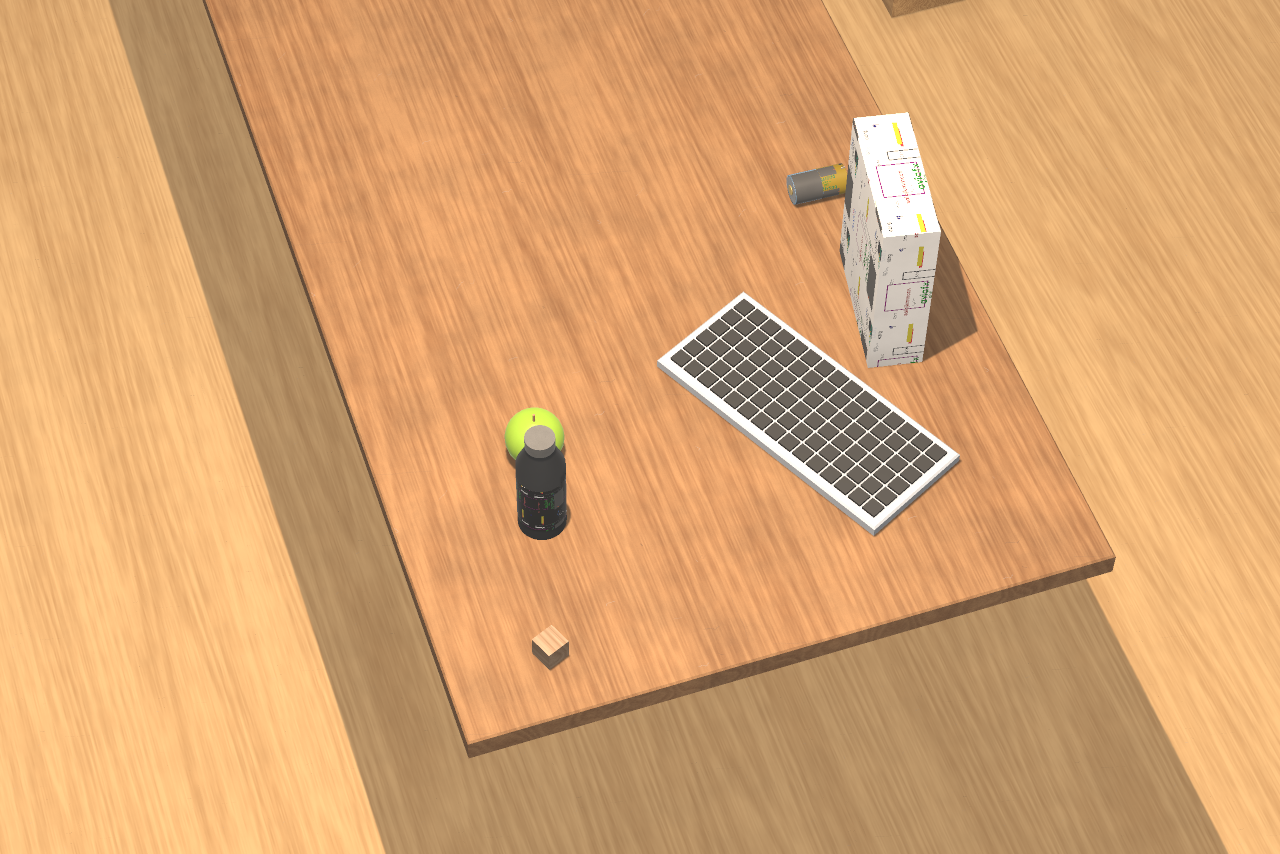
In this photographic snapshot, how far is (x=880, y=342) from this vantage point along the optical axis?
9.699 feet

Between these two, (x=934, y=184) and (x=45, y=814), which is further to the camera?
(x=934, y=184)

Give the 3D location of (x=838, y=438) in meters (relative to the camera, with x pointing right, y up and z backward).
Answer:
(0.201, -0.012, -2.914)

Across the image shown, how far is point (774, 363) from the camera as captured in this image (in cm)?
297.0

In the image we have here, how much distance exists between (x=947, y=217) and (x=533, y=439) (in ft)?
5.13

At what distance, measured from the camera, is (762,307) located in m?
3.02

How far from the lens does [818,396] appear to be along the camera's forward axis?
294.6 cm

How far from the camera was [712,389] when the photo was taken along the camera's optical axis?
116.13 inches

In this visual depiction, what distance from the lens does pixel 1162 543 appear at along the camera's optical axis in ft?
12.63

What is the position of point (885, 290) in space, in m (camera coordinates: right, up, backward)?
(0.246, 0.137, -2.888)

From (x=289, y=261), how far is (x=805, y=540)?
1.47 m

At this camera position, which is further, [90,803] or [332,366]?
[90,803]

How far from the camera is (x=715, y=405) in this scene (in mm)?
2943

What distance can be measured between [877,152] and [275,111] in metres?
0.72

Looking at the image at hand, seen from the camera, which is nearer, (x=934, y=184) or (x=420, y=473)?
(x=420, y=473)

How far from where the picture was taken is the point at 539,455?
2758mm

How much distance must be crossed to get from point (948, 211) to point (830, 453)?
4.461ft
